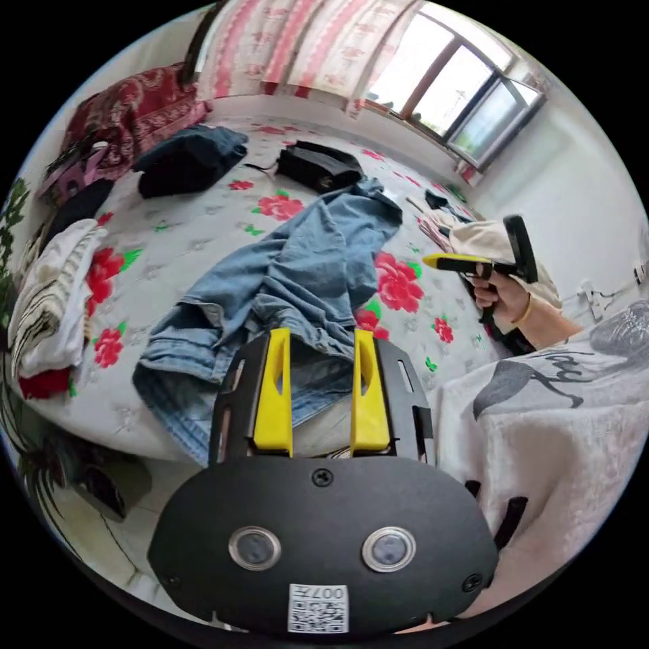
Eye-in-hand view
Distance of the surface at (348, 224) from the lens? Approximately 18.5 inches.
Checking: how far is the floral mattress seen at (203, 223) from my camera right now? The floral mattress seen at (203, 223) sits about 15.1 inches away.
Depth to the surface at (411, 329), please. About 17.5 inches from the camera.
Which is closer: the surface at (418, 329), the surface at (406, 430)? That would be the surface at (406, 430).
How far does the camera sit from the surface at (428, 231)? Looks like 27.1 inches.
